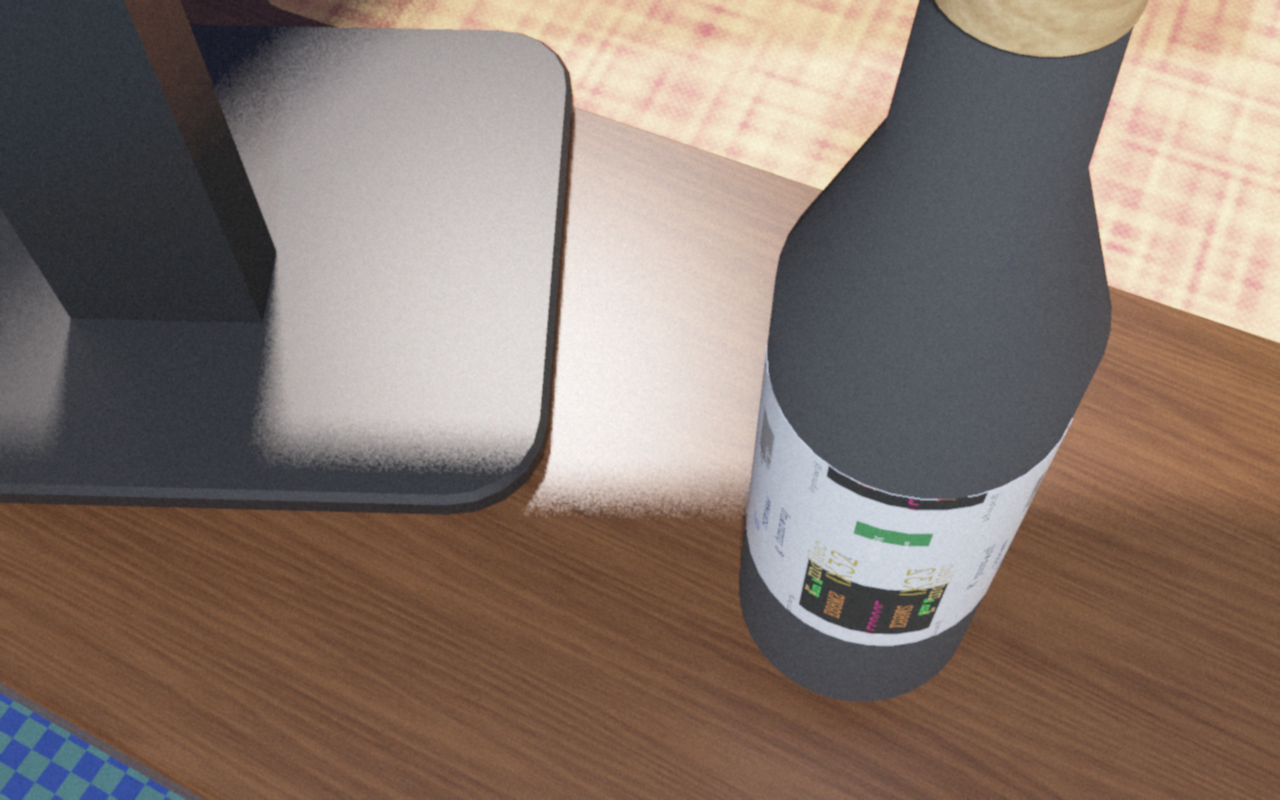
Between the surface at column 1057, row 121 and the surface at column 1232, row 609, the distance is 22 cm.
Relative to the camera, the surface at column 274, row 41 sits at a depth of 47 cm.
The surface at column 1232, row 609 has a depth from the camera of 38 cm.
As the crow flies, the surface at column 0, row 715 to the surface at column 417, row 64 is 104 cm.
